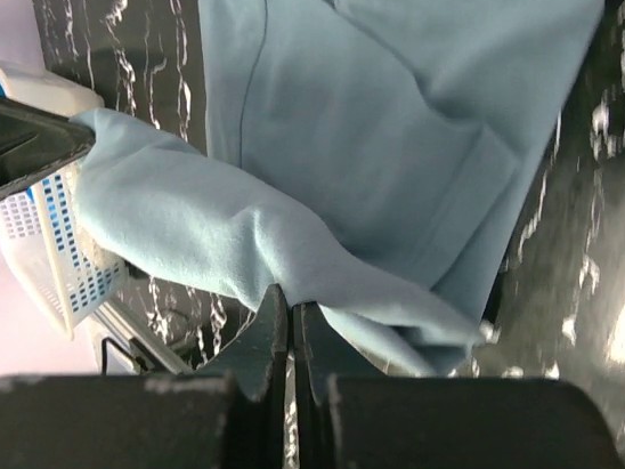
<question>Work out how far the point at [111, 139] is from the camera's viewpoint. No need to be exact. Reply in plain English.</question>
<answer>The point at [111, 139] appears at a camera distance of 26 centimetres.</answer>
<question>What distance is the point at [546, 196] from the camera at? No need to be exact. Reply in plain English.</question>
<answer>The distance between the lens and the point at [546, 196] is 22 centimetres.</answer>
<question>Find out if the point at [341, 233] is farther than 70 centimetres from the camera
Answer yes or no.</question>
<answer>No</answer>
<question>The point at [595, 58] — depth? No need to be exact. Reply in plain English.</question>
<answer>Seen from the camera, the point at [595, 58] lies at a depth of 19 centimetres.</answer>
